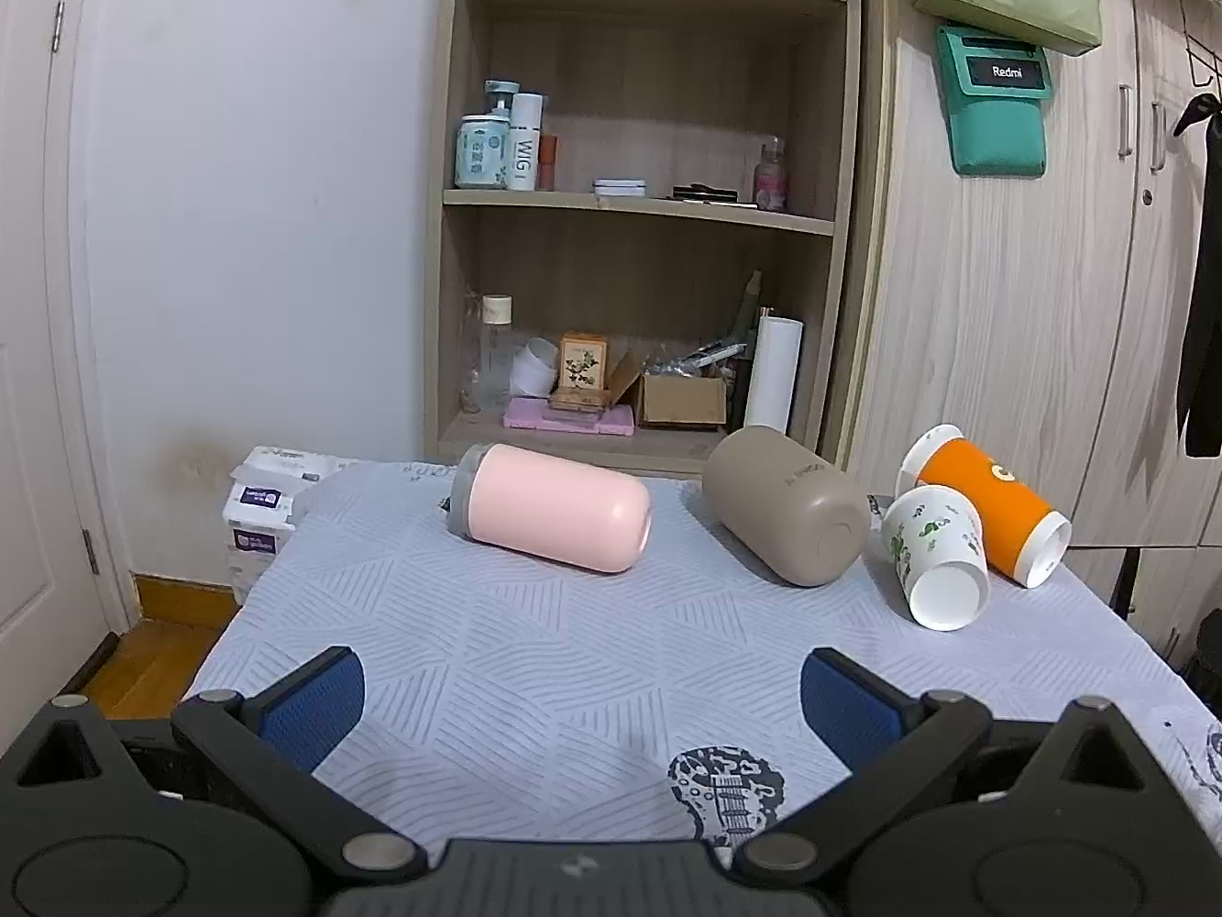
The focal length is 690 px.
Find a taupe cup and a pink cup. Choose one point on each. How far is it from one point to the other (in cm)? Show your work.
Taupe cup: pixel (787, 504), depth: about 39.3 cm
Pink cup: pixel (554, 519), depth: about 40.1 cm
Offset across the image: about 13.8 cm
Depth offset = 40.1 - 39.3 = 0.8 cm
Straight-line distance = sqrt(offset across the image^2 + depth offset^2) = sqrt(13.8^2 + 0.8^2) = 13.8 cm
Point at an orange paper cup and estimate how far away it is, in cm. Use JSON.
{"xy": [988, 500], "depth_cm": 44.0}
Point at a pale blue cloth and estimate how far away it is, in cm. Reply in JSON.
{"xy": [566, 661], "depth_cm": 33.2}
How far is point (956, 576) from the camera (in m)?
0.358
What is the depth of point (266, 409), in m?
1.214
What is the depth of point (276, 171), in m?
1.039
